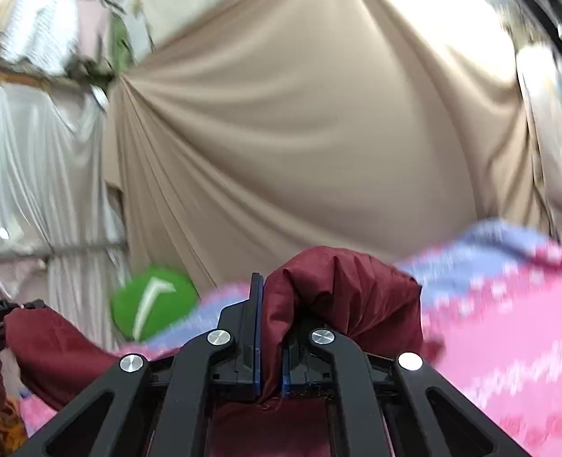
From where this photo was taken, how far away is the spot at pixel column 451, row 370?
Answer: 36.1 centimetres
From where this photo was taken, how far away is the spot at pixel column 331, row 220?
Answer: 86.3 centimetres
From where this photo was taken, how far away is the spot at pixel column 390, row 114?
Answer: 73.2 centimetres
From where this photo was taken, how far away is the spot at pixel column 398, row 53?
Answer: 69.3 centimetres
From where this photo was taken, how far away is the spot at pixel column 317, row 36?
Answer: 74.8 centimetres
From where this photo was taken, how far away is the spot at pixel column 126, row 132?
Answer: 109.4 centimetres
